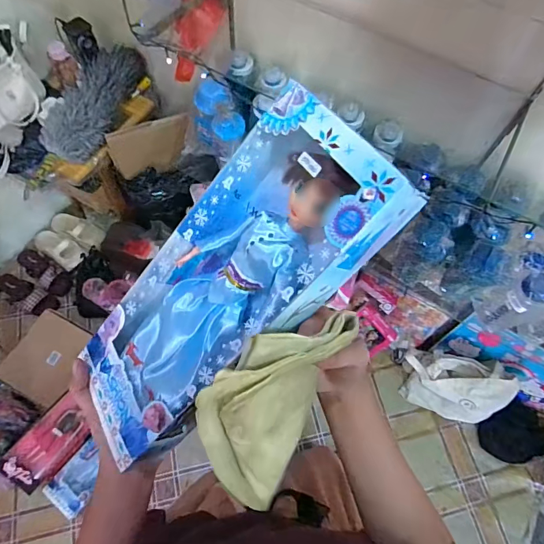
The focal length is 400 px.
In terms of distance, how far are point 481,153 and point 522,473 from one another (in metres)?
1.068

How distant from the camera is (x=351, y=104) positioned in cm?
88.6

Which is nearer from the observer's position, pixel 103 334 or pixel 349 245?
pixel 349 245

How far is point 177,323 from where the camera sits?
329 millimetres

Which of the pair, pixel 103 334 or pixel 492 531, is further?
pixel 492 531

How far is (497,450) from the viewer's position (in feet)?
4.315

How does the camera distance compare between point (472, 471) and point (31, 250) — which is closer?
point (472, 471)

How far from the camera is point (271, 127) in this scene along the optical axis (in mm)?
288

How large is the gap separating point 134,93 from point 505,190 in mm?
1062

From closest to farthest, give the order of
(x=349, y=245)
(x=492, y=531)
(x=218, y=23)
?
(x=349, y=245), (x=218, y=23), (x=492, y=531)

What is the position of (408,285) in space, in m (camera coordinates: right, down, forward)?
(0.325, 0.032, 0.948)

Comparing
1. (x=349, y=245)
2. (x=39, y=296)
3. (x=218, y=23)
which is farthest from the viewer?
(x=39, y=296)

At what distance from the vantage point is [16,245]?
151.0 centimetres

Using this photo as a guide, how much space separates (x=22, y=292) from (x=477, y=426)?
5.530 ft

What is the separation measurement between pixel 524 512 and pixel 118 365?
144.7cm

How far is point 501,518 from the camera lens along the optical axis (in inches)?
48.54

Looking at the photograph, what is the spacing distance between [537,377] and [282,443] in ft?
3.987

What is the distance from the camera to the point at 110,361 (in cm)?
36.0

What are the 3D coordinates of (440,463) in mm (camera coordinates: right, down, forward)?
(553, 629, 1309)

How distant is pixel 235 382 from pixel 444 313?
1091 millimetres

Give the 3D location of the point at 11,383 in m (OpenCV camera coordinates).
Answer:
(-0.856, 0.365, 1.308)

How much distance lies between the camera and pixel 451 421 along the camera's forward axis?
135.0 cm

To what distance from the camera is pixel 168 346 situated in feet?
1.077
